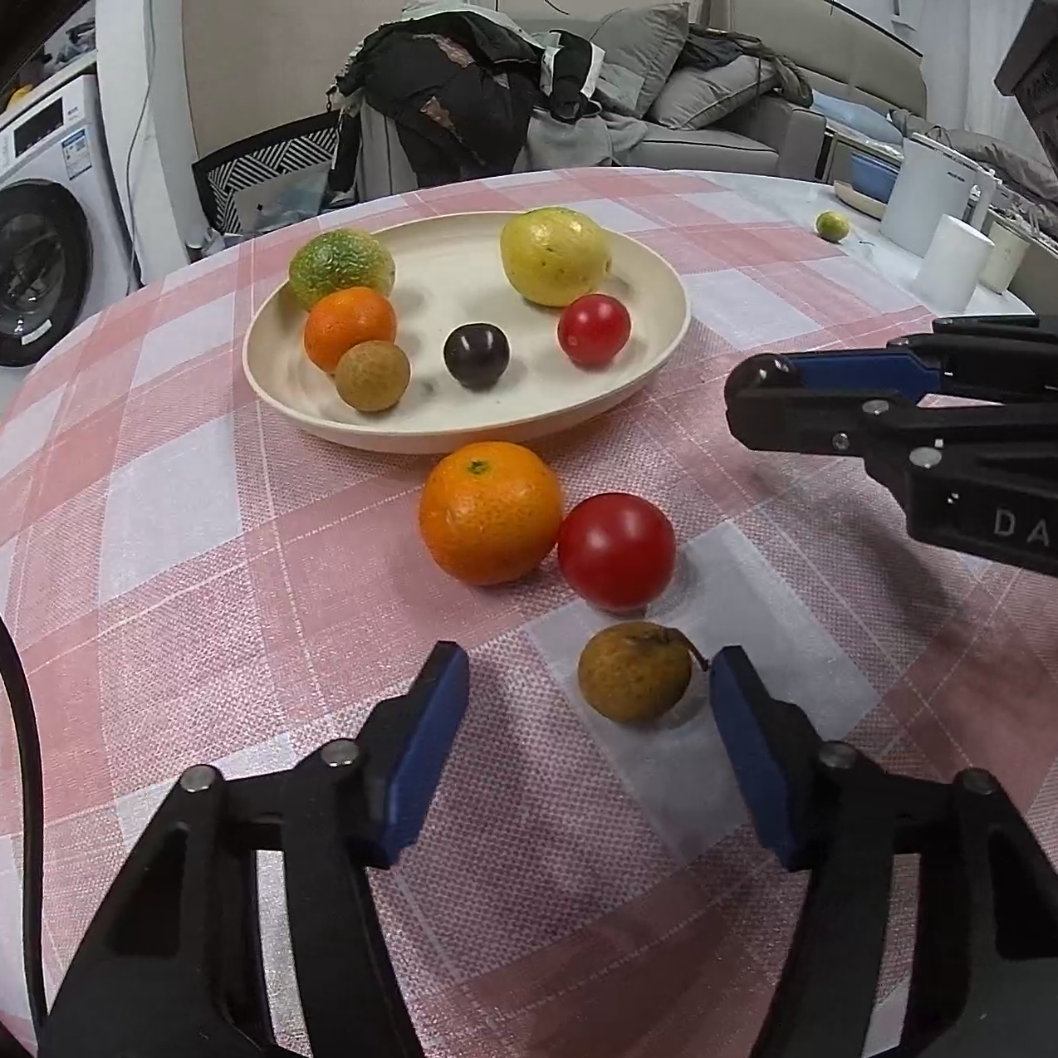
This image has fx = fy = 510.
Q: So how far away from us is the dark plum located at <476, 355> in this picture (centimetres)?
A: 17.2 centimetres
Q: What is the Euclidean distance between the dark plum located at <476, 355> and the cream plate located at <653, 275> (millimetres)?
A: 111 millimetres
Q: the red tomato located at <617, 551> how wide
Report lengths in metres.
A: 0.031 metres
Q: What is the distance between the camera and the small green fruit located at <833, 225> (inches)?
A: 22.1 inches
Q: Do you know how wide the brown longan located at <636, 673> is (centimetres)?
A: 2.5 centimetres
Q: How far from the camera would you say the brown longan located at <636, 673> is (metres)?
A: 0.106 metres
